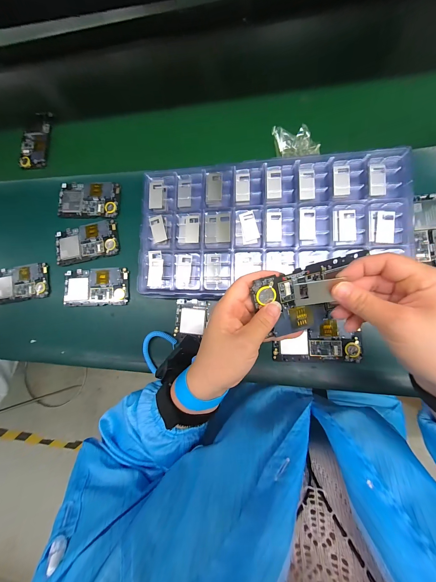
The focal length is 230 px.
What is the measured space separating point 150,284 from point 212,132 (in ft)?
1.552

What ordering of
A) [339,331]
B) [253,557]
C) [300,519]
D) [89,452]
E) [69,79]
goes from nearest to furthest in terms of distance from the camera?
[253,557] → [300,519] → [89,452] → [339,331] → [69,79]

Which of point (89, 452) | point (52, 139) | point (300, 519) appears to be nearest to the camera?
point (300, 519)

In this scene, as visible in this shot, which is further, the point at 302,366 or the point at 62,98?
the point at 62,98

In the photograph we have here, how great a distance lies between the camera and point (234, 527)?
6.68 inches

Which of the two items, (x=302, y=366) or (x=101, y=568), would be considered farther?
(x=302, y=366)

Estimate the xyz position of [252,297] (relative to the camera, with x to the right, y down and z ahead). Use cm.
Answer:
(3.5, 0.6, 23.3)

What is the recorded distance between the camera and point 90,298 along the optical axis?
0.422m

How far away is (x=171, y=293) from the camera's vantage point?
359mm

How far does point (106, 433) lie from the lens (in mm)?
286

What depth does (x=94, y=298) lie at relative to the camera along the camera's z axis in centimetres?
42.1

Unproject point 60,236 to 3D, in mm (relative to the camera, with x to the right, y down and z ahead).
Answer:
(-302, -105, 446)

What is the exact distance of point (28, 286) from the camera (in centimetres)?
44.8

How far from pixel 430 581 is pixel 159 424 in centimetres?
22.4

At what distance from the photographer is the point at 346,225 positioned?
1.084ft

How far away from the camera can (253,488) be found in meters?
0.188

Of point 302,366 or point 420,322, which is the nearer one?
point 420,322

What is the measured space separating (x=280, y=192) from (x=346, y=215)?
99 millimetres

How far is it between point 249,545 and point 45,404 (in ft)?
4.531

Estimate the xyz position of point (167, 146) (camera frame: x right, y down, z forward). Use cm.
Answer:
(-12.7, -36.3, 58.4)

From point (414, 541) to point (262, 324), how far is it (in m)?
0.173

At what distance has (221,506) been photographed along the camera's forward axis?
7.26 inches

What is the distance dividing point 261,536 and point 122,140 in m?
0.704
